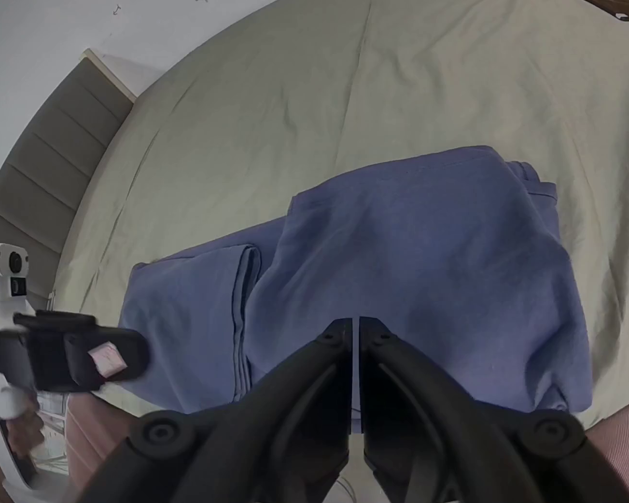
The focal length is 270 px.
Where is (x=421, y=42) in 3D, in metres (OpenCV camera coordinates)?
(0.134, -0.272, 0.267)

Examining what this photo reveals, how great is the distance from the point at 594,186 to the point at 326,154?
0.813 ft

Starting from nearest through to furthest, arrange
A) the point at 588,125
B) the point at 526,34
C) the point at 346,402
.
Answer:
the point at 346,402 < the point at 588,125 < the point at 526,34

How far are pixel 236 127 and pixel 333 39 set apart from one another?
221 millimetres

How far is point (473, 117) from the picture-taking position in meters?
0.200

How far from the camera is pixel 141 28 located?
2.400ft

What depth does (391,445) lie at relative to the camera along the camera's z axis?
0.255 ft

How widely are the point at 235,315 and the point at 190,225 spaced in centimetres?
14.8

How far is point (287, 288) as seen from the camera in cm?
20.1

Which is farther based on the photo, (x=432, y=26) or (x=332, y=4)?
(x=332, y=4)

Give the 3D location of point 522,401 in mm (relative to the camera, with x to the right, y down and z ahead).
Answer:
(107, 88, 107)

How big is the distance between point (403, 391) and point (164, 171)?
0.492m

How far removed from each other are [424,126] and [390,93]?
68 millimetres

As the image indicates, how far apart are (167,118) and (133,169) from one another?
14.5cm

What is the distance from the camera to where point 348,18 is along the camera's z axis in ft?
1.237

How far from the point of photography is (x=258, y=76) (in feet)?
1.353

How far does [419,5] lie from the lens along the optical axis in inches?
12.11

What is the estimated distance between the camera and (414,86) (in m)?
0.244

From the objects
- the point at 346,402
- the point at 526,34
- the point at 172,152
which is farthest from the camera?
the point at 172,152

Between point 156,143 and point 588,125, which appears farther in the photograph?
point 156,143

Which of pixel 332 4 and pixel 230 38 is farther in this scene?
pixel 230 38

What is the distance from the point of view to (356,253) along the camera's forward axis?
0.553 feet

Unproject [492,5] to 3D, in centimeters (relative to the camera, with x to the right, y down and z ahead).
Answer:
(26.5, -37.4, 23.7)
